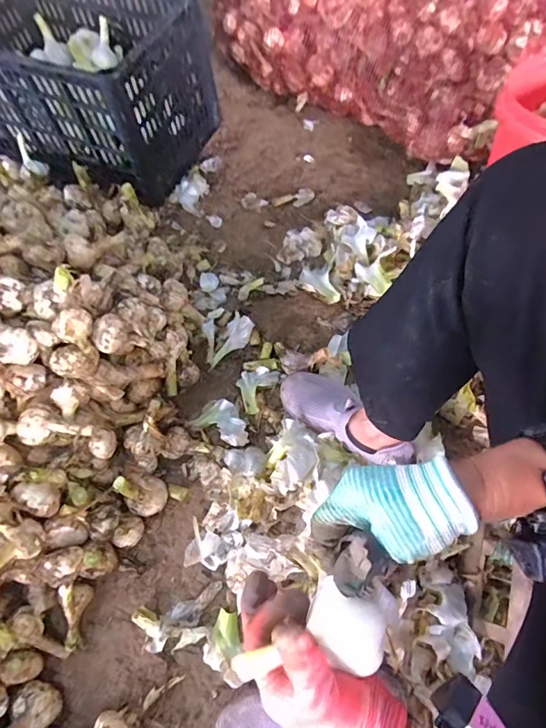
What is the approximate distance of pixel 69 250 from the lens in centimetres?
66.2

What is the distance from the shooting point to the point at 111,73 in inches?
28.82

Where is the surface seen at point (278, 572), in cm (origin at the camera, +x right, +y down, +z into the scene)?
(1.0, 28.5, 50.7)

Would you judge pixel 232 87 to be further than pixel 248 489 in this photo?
Yes

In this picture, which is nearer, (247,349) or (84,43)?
(247,349)

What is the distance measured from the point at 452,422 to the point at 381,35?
0.77m

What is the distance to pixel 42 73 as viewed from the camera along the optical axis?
78.8cm

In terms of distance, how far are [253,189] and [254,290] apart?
0.897ft

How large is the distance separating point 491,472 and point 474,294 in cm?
19.4

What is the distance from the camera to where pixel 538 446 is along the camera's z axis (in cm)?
23.9

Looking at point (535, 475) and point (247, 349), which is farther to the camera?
point (247, 349)

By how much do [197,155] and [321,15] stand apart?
34.3 centimetres

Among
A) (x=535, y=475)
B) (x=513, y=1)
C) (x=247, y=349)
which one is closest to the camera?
(x=535, y=475)

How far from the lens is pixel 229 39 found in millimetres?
1033

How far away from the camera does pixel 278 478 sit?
0.55m

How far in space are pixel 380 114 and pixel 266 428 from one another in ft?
2.35

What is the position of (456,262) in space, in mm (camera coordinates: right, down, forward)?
(163, -81, 371)

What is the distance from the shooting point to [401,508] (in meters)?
0.23

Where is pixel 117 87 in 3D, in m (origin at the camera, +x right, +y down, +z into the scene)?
(-0.234, -0.410, 0.750)

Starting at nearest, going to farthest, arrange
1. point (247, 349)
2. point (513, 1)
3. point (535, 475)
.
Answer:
point (535, 475) < point (247, 349) < point (513, 1)

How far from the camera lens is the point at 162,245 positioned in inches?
32.50

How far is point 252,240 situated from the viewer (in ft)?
2.87

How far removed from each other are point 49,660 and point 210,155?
38.68 inches
